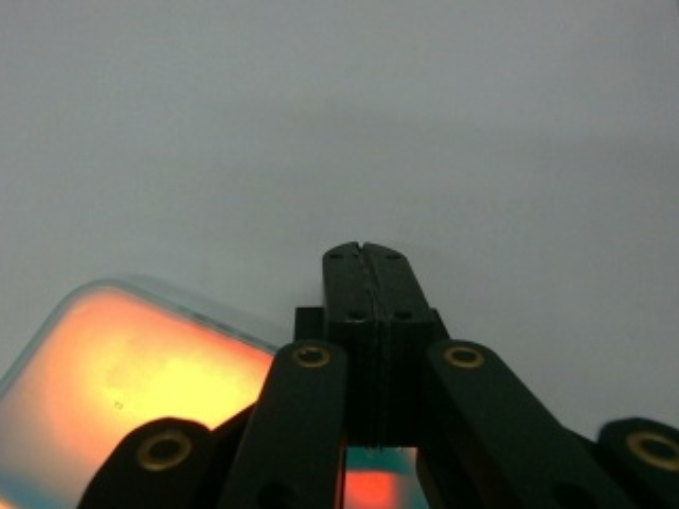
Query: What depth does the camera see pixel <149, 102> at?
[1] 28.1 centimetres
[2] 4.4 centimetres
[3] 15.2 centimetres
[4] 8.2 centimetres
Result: [3]
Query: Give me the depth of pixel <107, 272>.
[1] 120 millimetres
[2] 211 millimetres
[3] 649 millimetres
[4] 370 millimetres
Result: [1]
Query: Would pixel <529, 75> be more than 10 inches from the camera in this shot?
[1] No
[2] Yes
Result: [1]
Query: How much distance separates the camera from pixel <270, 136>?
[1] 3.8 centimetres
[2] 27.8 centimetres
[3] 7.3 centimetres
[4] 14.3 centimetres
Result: [4]
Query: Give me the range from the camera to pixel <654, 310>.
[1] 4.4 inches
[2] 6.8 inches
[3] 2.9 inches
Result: [1]
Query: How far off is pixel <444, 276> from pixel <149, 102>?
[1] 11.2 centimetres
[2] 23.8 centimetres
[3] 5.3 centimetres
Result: [1]
